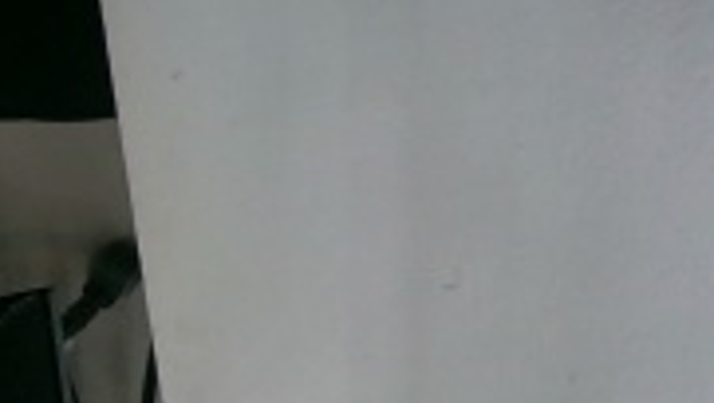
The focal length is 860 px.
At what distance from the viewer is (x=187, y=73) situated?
0.27m

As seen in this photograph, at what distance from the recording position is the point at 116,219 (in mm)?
989

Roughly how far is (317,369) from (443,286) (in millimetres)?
52

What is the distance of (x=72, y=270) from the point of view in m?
1.00

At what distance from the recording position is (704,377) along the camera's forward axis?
0.29 m

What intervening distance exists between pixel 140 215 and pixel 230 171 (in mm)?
33

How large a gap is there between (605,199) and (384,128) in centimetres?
7.6

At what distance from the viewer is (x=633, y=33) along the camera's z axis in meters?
0.27

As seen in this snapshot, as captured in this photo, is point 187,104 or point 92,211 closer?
point 187,104

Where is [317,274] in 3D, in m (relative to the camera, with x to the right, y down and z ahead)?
(-0.013, 0.024, 0.284)

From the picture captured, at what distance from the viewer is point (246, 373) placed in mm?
291

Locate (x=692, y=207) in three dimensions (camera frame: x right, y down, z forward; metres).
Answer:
(0.111, 0.002, 0.280)

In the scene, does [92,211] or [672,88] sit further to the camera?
[92,211]

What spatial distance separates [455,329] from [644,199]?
7.6 centimetres

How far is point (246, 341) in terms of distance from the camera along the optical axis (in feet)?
0.95

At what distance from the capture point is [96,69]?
1.328ft

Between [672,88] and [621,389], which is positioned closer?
[672,88]

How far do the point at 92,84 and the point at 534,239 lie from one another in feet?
0.77

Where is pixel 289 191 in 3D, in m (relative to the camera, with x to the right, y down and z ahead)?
(-0.021, -0.003, 0.278)

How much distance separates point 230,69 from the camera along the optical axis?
0.888ft

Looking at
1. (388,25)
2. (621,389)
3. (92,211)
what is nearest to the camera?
(388,25)

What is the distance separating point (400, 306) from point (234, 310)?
0.06m

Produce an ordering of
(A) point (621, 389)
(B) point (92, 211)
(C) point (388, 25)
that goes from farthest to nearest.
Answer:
(B) point (92, 211), (A) point (621, 389), (C) point (388, 25)
